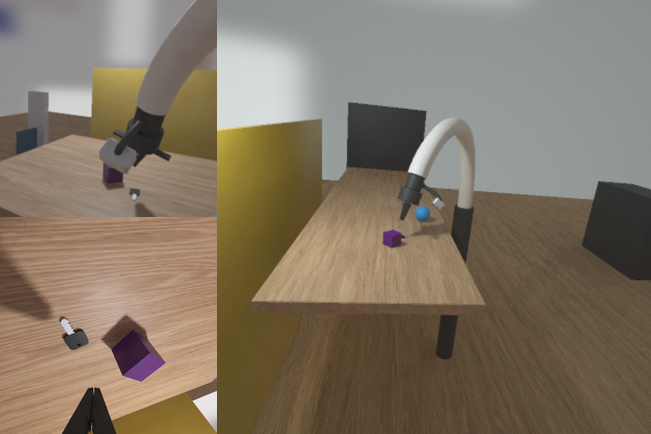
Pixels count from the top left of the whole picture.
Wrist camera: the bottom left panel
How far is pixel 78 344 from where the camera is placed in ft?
0.496

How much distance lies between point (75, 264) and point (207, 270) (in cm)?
14.4

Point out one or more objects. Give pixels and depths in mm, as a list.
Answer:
- key (73,335): 138 mm
- block (137,356): 143 mm

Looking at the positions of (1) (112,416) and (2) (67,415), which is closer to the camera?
(2) (67,415)

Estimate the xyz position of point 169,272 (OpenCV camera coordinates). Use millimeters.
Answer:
(61, -54, 131)

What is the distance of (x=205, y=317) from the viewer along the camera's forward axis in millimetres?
199

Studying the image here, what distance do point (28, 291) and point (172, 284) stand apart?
0.455 feet

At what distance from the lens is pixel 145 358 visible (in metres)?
0.138

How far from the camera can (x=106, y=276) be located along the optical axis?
115mm

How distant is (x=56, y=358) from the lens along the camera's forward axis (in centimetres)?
15.5

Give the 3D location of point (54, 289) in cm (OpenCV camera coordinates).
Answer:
(-4.5, -3.0, 10.8)

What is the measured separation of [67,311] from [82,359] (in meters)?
0.074

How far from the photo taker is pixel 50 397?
0.200 metres

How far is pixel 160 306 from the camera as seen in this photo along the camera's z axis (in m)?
0.155

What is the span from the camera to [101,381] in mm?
218

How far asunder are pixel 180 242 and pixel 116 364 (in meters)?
0.167
